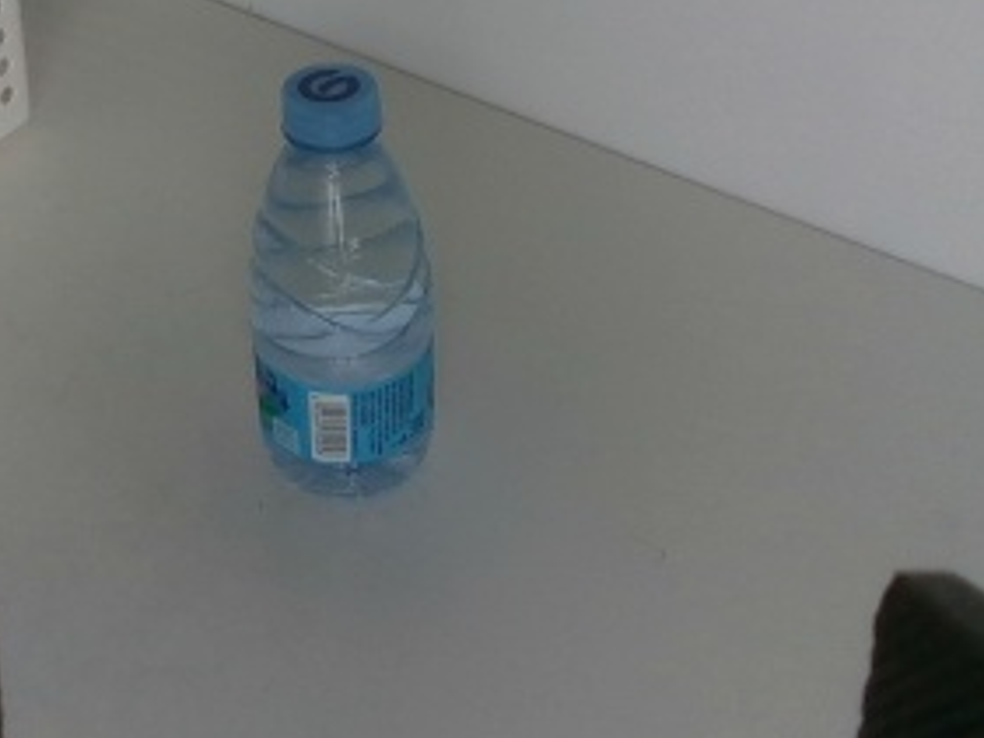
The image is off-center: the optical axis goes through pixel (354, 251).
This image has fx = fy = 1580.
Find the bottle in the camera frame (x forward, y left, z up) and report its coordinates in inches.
19.8, 0.2, -0.2
